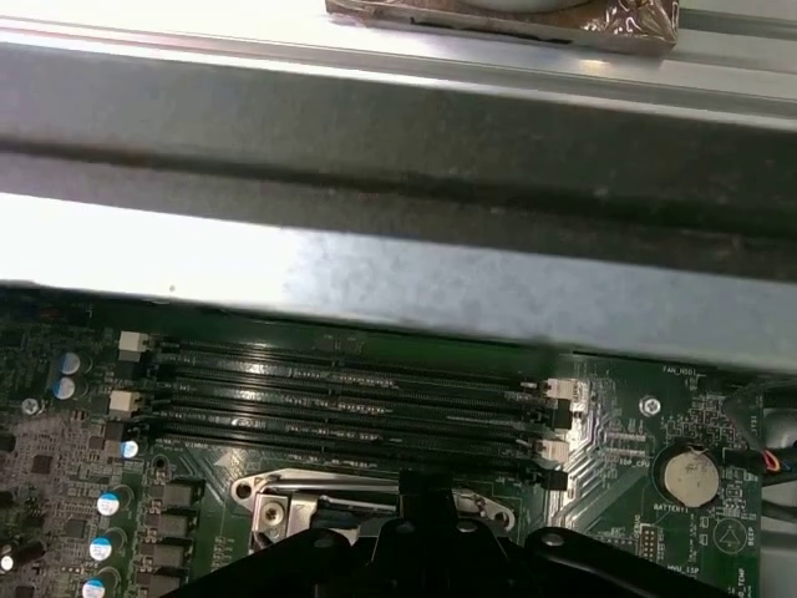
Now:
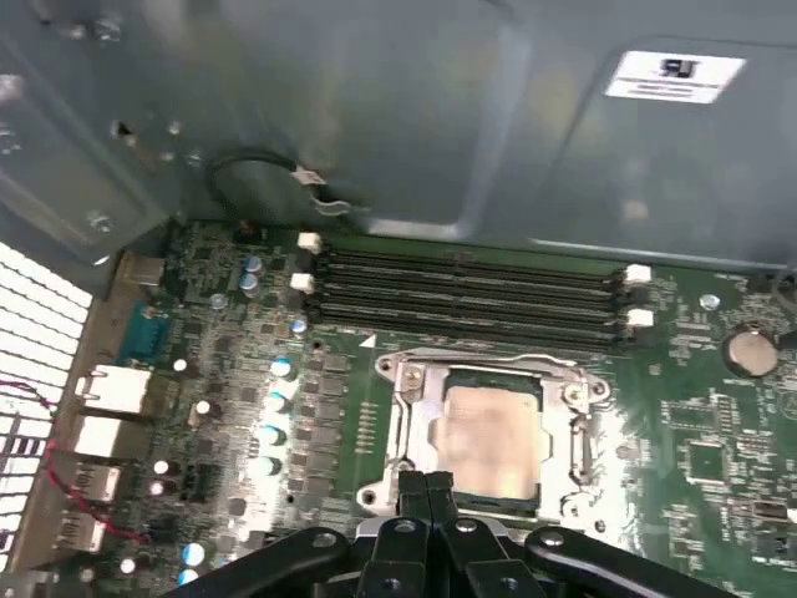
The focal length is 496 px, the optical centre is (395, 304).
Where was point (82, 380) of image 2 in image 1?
out of view
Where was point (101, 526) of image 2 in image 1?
out of view
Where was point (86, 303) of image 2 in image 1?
out of view
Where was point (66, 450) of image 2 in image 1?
out of view
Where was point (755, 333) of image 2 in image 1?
[697, 453]
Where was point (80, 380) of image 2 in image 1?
out of view
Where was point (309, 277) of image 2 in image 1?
[132, 396]
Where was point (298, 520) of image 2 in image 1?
out of view
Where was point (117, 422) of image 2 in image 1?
out of view
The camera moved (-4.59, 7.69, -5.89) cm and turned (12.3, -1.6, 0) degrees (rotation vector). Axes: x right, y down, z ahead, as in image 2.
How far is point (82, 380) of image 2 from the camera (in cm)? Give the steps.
Same point in image 1: out of view, so can't triangulate
Depth: about 19.0 cm
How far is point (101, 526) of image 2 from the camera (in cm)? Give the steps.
Same point in image 1: out of view, so can't triangulate
Depth: about 18.8 cm
